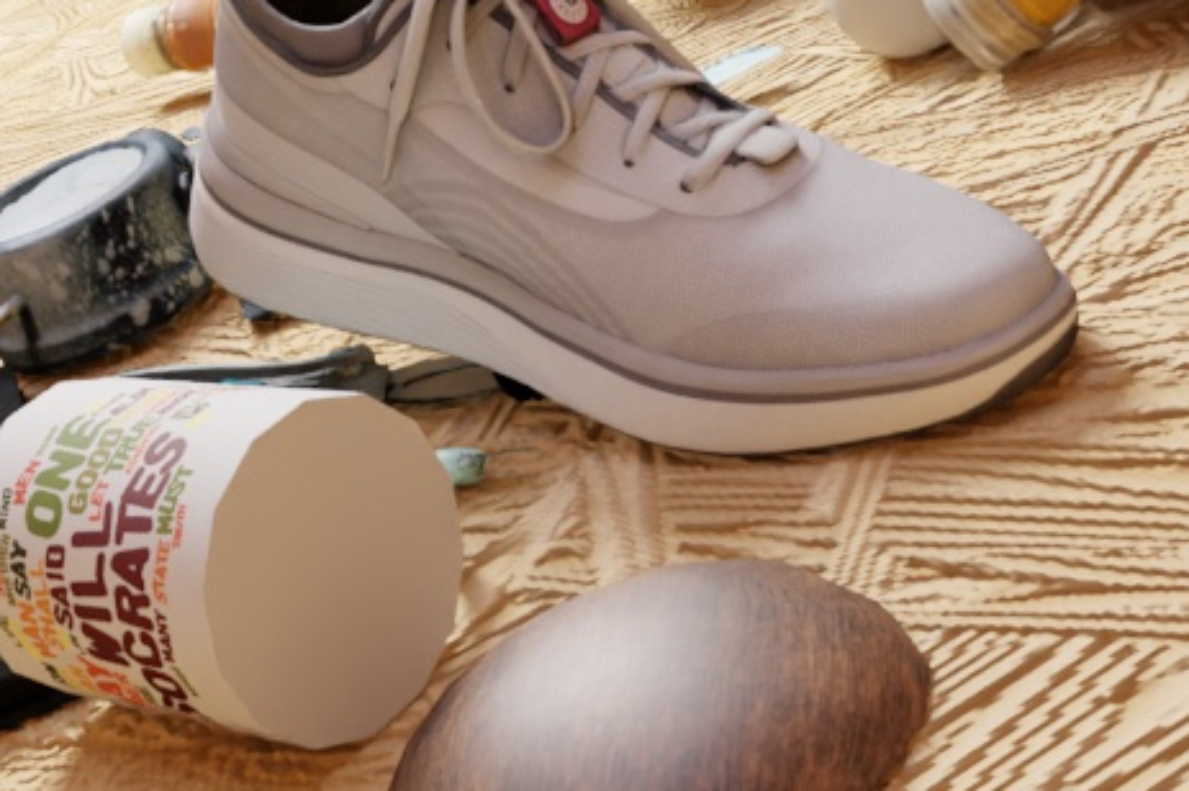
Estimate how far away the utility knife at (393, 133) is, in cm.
78.9
